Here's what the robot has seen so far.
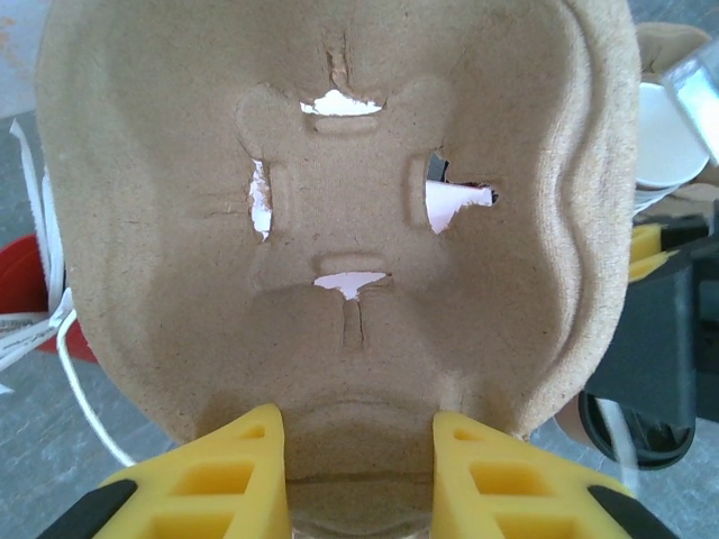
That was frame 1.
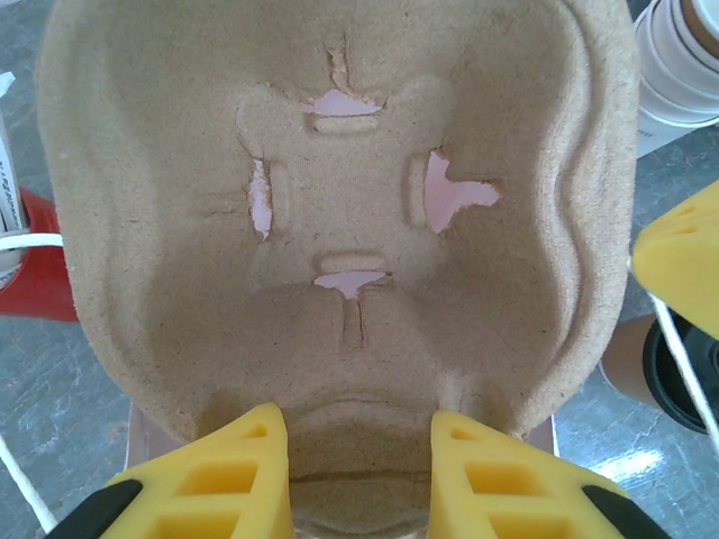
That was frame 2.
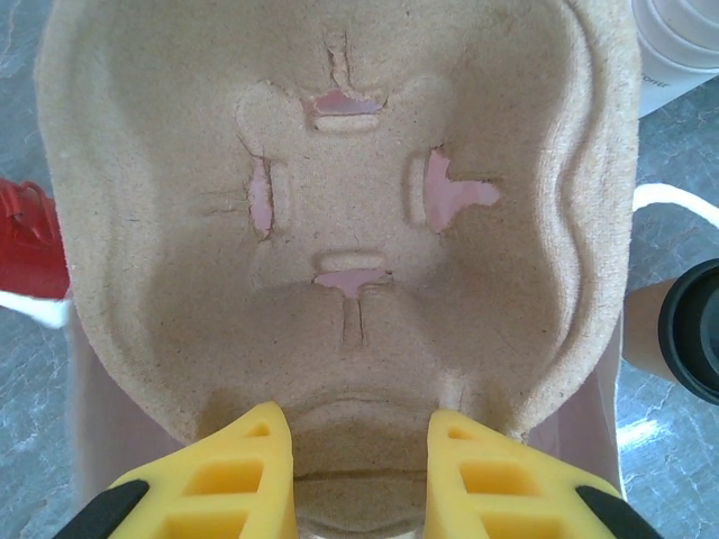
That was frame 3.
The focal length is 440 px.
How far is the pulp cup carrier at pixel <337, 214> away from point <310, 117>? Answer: 0.025 m.
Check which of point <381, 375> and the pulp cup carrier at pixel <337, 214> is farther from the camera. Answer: The pulp cup carrier at pixel <337, 214>.
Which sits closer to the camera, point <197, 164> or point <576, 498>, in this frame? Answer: Point <576, 498>.
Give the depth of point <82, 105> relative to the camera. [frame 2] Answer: 0.078 m.
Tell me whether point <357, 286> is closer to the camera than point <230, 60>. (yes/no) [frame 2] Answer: No.
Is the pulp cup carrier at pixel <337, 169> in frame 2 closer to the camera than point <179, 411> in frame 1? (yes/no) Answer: No.
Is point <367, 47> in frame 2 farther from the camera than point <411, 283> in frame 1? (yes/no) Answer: No.
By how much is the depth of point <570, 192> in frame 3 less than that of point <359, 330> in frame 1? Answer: 0.024 m.
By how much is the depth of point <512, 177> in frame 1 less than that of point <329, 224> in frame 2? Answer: 0.027 m.
